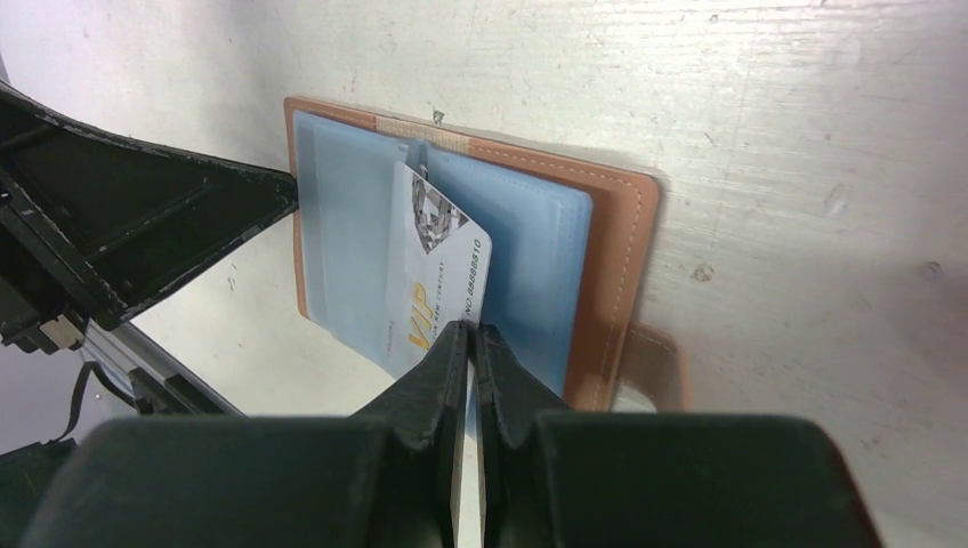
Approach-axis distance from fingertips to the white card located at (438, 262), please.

1.8cm

